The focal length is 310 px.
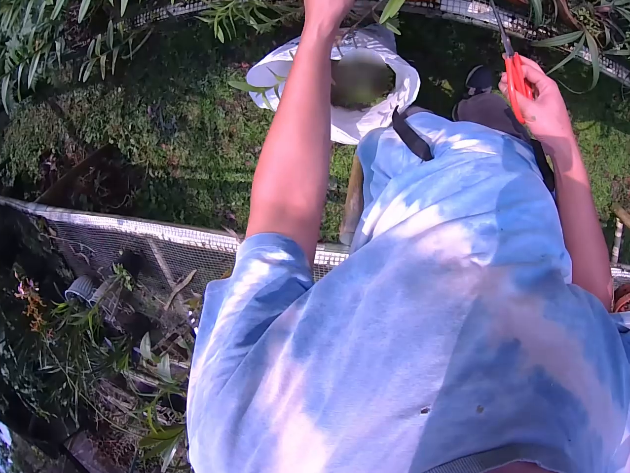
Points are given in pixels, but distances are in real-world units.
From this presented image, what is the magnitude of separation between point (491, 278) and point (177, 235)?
2.710 ft

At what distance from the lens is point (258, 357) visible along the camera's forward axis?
203 millimetres

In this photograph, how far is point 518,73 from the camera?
302 millimetres

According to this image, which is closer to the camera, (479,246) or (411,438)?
(411,438)

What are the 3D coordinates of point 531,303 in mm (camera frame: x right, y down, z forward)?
(158, 53, 180)

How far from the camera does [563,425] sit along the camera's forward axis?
4.38 inches

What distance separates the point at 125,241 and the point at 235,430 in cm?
95.7

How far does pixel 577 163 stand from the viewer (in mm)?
275

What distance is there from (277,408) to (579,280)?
38.9cm

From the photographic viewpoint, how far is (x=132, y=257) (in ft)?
3.00

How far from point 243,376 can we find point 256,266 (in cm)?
11.1

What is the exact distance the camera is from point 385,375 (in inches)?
6.62

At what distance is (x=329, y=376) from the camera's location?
0.18 metres

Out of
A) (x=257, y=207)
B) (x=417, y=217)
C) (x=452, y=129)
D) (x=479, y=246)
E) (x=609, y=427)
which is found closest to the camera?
(x=609, y=427)

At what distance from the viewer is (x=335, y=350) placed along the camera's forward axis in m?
0.20

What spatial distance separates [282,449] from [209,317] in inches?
6.62

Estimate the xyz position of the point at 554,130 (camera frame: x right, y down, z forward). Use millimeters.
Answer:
(300, -137, 282)

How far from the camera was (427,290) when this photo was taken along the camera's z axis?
21.0 centimetres

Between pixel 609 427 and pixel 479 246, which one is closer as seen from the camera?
pixel 609 427

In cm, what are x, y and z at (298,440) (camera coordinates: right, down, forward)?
(-1.7, 12.8, 16.1)

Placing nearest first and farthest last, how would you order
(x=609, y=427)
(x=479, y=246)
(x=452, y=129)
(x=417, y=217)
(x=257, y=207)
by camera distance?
(x=609, y=427)
(x=479, y=246)
(x=417, y=217)
(x=257, y=207)
(x=452, y=129)

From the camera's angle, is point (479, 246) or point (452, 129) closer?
point (479, 246)

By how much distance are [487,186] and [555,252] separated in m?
0.11
